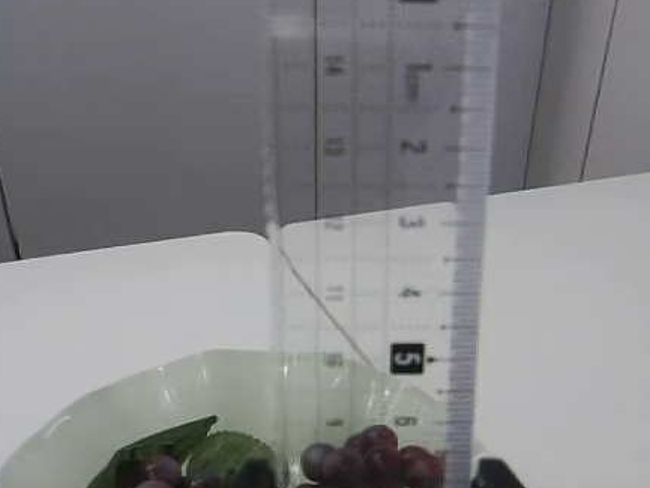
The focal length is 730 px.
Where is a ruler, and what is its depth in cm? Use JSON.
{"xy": [382, 77], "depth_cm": 9.8}
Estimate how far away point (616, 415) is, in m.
0.47
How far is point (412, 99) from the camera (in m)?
0.10
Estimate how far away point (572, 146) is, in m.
1.22
